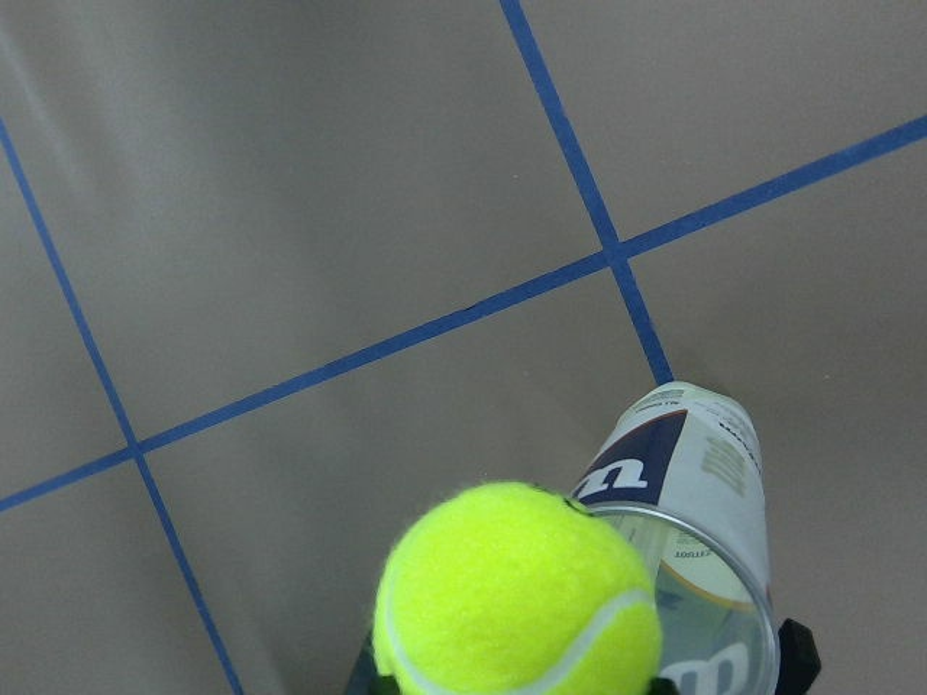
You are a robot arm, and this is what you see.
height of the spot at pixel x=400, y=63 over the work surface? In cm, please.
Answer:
0.0 cm
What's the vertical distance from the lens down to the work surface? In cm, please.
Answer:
38.7 cm
